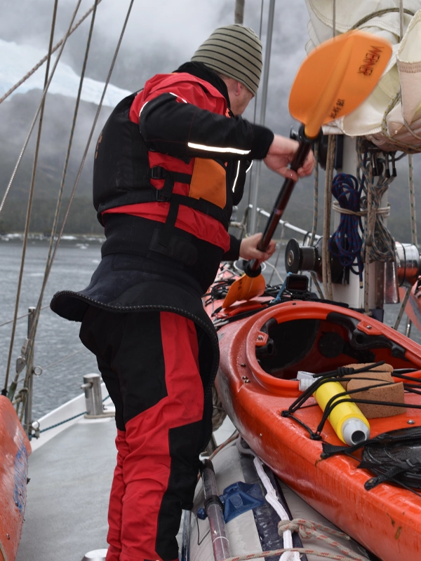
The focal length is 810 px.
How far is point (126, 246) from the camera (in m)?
2.829
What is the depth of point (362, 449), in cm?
246.4
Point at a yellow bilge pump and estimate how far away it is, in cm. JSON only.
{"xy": [339, 412], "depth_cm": 254.7}
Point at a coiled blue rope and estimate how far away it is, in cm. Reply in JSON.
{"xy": [347, 224], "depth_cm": 436.8}
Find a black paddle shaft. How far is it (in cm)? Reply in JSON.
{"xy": [281, 200], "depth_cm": 337.4}
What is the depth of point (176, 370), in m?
2.718
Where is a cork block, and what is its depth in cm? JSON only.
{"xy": [375, 392], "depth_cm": 262.7}
